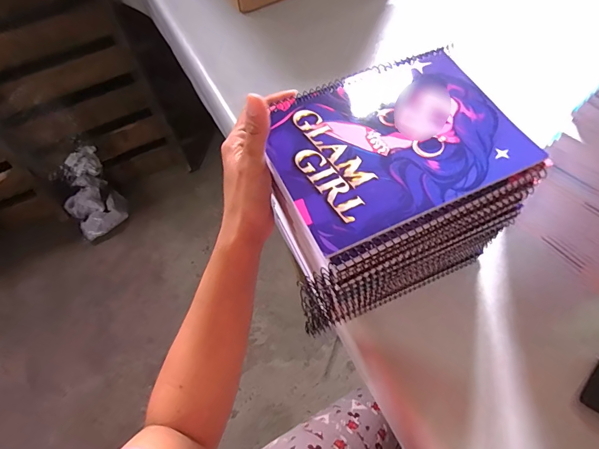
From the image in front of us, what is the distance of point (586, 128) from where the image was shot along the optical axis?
31.8 centimetres

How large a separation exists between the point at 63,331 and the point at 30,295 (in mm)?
158

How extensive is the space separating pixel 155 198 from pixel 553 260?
51.56 inches

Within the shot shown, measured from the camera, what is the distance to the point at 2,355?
1.166 meters

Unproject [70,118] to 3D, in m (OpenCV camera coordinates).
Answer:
(-0.747, -0.348, 1.258)

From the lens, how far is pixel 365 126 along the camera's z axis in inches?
12.37

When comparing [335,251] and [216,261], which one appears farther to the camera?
[216,261]

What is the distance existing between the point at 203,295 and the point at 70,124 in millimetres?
1220

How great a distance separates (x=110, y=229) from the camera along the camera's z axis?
135.6 centimetres

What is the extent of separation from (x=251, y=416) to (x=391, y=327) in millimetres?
826

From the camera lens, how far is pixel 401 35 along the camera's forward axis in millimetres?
679

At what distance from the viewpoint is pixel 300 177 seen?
0.293m

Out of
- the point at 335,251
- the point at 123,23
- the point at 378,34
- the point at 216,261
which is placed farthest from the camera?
the point at 123,23

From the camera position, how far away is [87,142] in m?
1.293

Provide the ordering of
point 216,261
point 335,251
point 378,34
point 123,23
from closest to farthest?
1. point 335,251
2. point 216,261
3. point 378,34
4. point 123,23

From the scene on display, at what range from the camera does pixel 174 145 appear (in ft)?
4.793

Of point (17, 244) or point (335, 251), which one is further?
point (17, 244)

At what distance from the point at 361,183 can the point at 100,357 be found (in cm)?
124.7

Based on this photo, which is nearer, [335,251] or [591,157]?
[335,251]

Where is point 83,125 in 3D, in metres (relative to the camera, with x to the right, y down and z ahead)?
(-0.729, -0.335, 1.295)

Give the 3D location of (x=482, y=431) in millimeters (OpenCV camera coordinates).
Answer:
(174, 197, 357)

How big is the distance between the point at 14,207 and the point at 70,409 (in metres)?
0.689

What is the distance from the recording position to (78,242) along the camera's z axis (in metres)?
1.333
